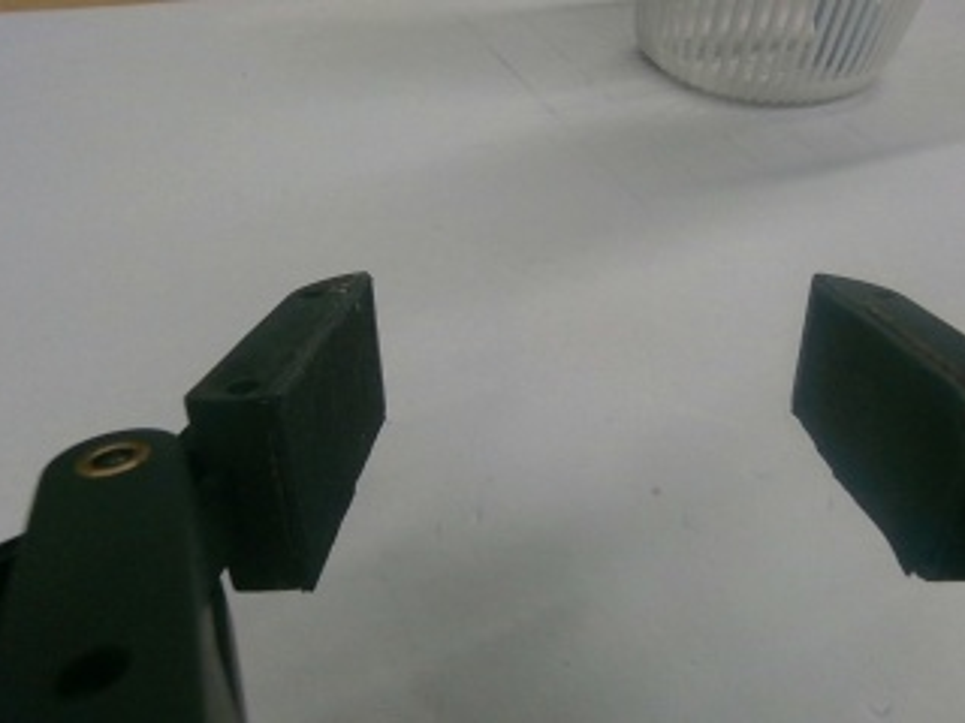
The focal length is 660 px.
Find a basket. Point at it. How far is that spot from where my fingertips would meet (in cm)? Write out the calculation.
Where the fingertips would meet: at (587, 333), depth ≈ 10.8 cm
Basket: at (776, 46), depth ≈ 27.1 cm
Ahead = object depth - fingertip depth = 27.1 - 10.8 = 16.3 cm
Right of the fingertips ≈ 8.6 cm
Down from the fingertips ≈ -12.7 cm
Straight-line distance = √(ahead² + right² + down²) = √(16.3² + 8.6² + (-12.7)²) = 22.4 cm
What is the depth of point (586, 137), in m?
0.263
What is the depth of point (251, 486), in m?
0.076
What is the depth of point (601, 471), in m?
0.160
